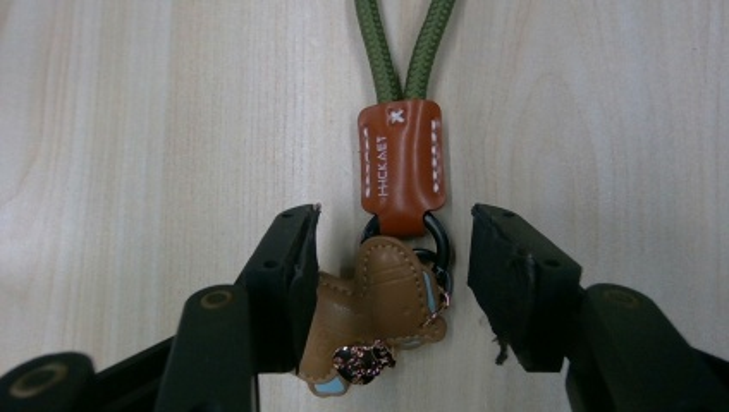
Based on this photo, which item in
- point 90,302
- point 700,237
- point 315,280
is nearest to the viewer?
point 315,280

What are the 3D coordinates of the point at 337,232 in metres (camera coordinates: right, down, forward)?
(-0.009, 0.009, 0.122)

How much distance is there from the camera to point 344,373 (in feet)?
0.333

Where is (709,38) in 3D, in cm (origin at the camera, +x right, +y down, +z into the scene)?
(10.4, -5.1, 11.2)

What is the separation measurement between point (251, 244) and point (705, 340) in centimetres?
14.2

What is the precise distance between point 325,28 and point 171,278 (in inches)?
3.97

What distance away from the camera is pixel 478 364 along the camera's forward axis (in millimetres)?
115

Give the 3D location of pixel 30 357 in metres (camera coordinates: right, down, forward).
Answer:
(-0.120, 0.054, 0.133)

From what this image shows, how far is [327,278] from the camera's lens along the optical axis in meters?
0.092

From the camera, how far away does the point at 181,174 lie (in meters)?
0.129

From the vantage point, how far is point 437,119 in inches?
4.30

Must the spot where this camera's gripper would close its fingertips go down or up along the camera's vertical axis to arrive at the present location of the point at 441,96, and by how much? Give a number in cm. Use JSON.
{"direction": "up", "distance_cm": 4.3}

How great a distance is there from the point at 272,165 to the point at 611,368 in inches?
4.14

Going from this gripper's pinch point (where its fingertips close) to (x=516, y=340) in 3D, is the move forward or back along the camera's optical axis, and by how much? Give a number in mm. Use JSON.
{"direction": "back", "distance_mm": 40}

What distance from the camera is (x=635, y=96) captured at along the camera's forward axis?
114 millimetres

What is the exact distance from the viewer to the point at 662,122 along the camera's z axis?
113mm

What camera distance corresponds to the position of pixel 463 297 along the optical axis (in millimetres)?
117

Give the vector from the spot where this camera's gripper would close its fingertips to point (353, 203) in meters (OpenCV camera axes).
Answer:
(-0.013, -0.008, 0.009)

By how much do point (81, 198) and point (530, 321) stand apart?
0.489ft

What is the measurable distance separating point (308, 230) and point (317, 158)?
0.143 feet

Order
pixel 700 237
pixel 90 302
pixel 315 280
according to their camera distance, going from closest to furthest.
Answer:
1. pixel 315 280
2. pixel 700 237
3. pixel 90 302

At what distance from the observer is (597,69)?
115 millimetres

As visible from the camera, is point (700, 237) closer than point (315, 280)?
No

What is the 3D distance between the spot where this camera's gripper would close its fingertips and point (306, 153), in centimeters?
4.0

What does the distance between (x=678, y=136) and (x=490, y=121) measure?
0.183 ft

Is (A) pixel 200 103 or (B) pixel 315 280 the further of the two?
(A) pixel 200 103

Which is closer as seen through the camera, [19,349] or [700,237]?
[700,237]
